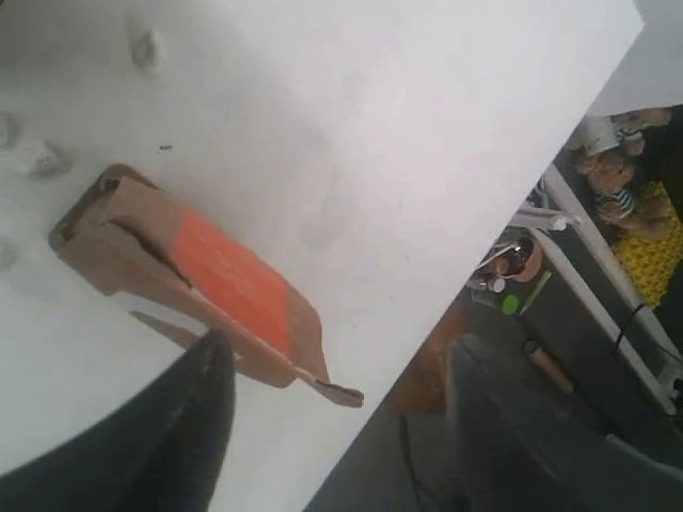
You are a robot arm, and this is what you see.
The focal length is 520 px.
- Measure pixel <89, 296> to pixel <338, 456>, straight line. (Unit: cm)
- roughly 22.9 cm
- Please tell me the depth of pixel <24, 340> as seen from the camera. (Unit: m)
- roughly 0.307 m
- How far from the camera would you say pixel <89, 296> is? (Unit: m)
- roughly 0.321 m
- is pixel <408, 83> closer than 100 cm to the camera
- yes
